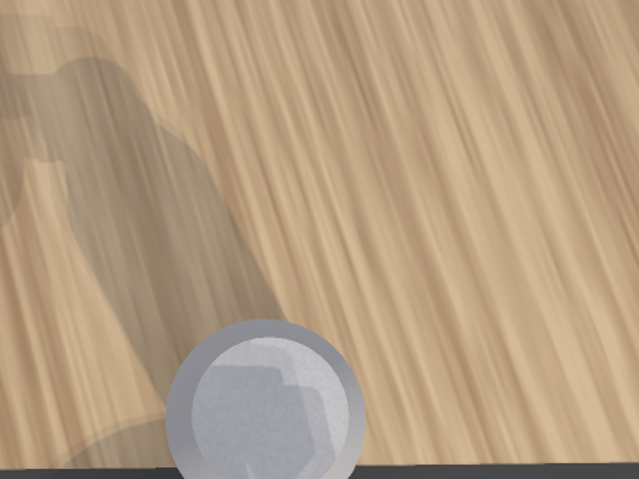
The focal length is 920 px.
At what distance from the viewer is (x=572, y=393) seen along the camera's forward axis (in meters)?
0.291

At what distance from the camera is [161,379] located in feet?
0.921

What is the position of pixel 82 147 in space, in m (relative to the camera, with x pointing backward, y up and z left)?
(-0.294, 0.030, 0.077)

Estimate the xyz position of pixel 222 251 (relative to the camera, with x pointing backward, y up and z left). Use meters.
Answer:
(-0.291, -0.004, 0.031)

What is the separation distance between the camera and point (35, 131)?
0.963ft

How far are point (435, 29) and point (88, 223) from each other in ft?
0.427

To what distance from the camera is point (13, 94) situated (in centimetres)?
29.6

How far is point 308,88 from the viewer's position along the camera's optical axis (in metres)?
0.304

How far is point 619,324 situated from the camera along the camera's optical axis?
297mm

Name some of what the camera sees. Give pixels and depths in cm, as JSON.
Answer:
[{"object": "bottle", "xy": [265, 420], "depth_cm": 17.5}]

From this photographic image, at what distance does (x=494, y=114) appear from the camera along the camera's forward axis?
1.010 ft

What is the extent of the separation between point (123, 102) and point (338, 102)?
0.231 ft

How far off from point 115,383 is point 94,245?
45 millimetres

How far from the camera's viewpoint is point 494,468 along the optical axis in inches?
11.17
